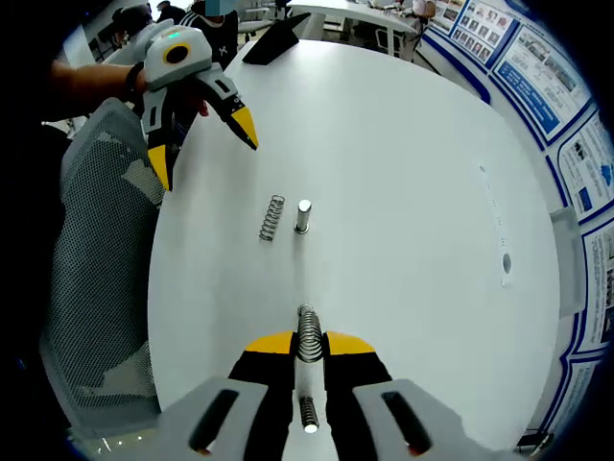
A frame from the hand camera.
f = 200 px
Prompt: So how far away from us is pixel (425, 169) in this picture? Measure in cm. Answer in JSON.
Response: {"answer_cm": 28}

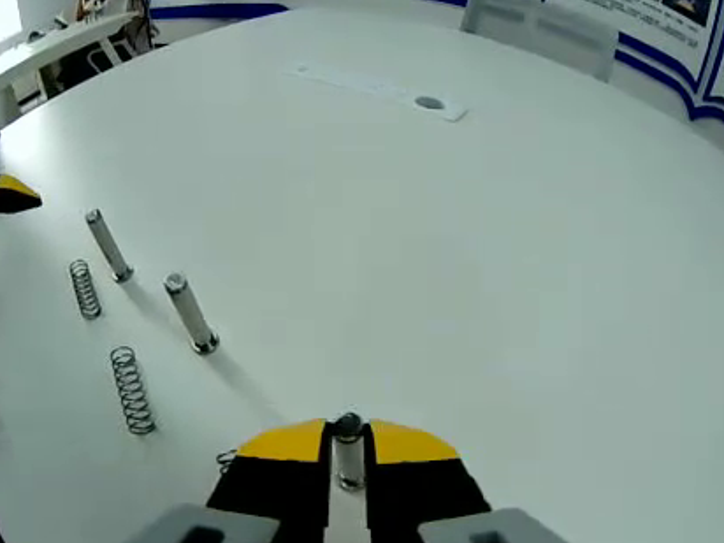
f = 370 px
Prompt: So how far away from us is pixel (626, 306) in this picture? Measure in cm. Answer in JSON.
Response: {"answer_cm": 24}

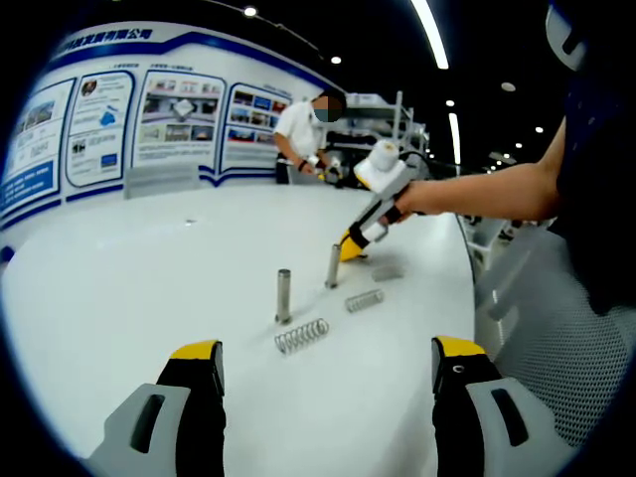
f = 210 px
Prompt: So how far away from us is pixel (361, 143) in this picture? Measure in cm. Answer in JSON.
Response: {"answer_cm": 219}

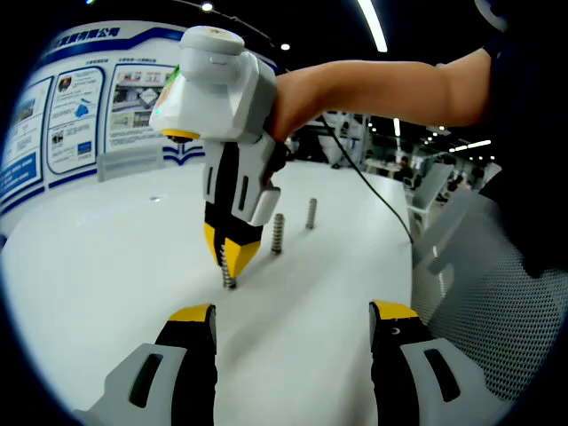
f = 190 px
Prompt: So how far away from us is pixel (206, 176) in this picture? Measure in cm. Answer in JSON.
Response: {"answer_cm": 16}

